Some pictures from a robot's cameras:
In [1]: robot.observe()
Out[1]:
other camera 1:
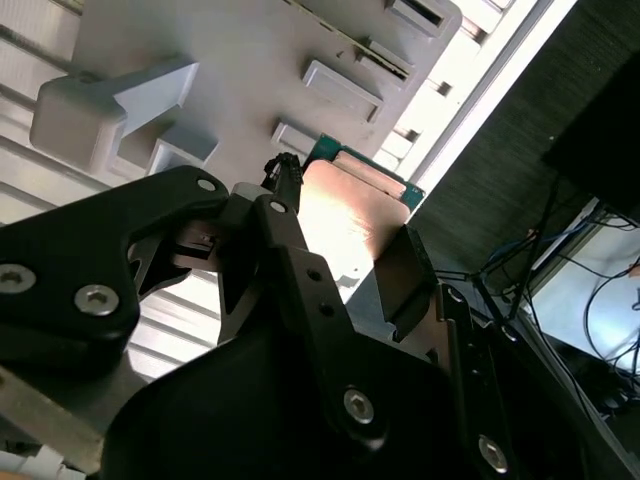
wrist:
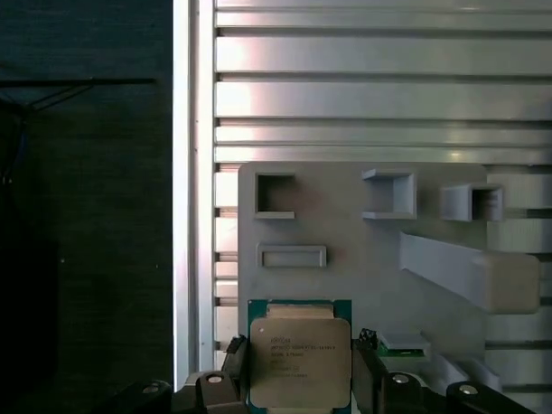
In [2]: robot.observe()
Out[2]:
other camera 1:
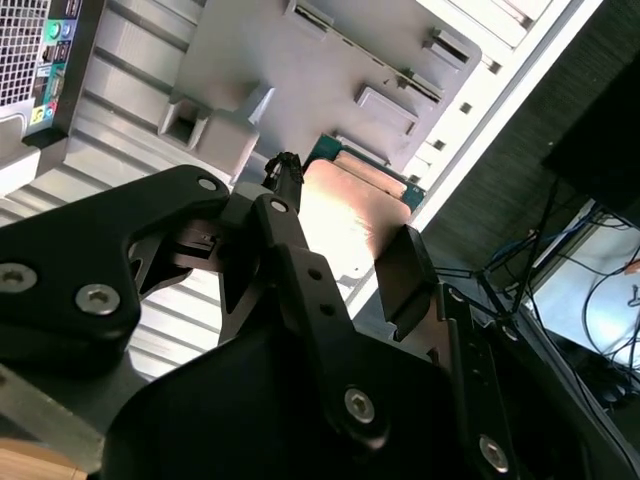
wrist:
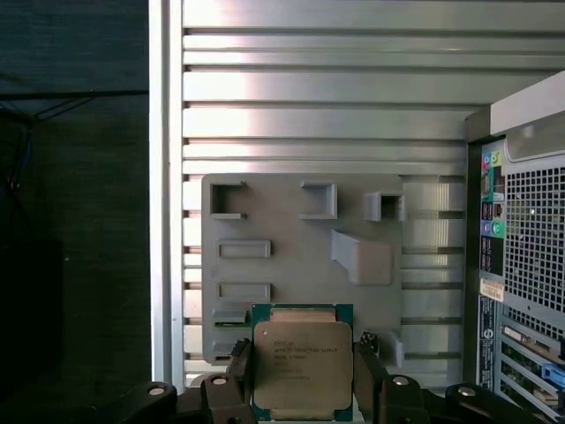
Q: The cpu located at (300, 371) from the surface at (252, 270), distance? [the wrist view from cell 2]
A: The distance separating the cpu located at (300, 371) and the surface at (252, 270) is roughly 23.0 cm.
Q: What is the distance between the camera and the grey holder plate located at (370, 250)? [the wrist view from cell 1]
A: The camera sees the grey holder plate located at (370, 250) at a depth of 31.0 cm.
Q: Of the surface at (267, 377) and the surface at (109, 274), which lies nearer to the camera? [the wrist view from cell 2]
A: Comparing the surface at (267, 377) and the surface at (109, 274), the smaller distance from the camera belongs to the surface at (267, 377).
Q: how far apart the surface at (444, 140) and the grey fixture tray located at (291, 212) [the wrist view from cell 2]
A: In the real scene, the surface at (444, 140) and the grey fixture tray located at (291, 212) are separated by 18.6 cm, point to point.
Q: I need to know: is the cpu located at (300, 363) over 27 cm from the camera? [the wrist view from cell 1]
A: no
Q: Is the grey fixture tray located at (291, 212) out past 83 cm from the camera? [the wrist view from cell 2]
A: no
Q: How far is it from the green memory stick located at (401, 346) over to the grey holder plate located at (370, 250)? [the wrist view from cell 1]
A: Going straight from the green memory stick located at (401, 346) to the grey holder plate located at (370, 250) covers 8.1 cm.
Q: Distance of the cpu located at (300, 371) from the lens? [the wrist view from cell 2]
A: In camera coordinates, the cpu located at (300, 371) has a depth of 15.2 cm.
